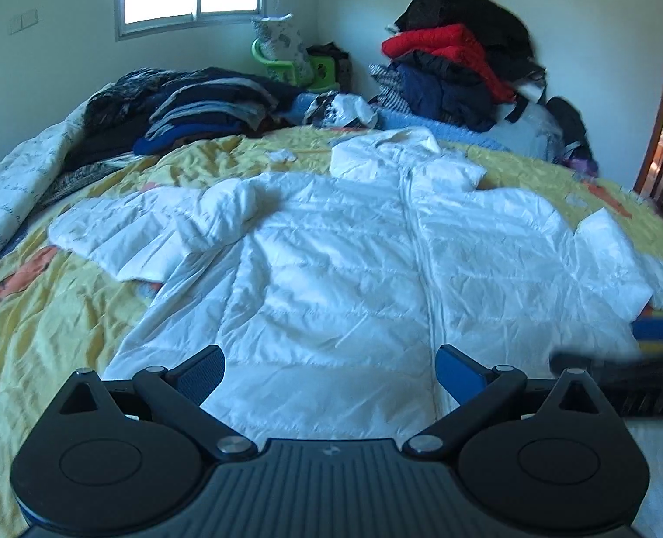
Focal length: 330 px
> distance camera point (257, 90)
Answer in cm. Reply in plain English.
Its depth is about 65.0 centimetres.
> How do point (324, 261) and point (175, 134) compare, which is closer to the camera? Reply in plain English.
That's point (324, 261).
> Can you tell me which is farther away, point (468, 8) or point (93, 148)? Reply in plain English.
Point (468, 8) is more distant.
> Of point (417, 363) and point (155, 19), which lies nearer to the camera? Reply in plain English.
Should be point (417, 363).
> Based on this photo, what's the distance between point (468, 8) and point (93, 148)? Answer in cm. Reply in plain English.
roughly 173.7 centimetres
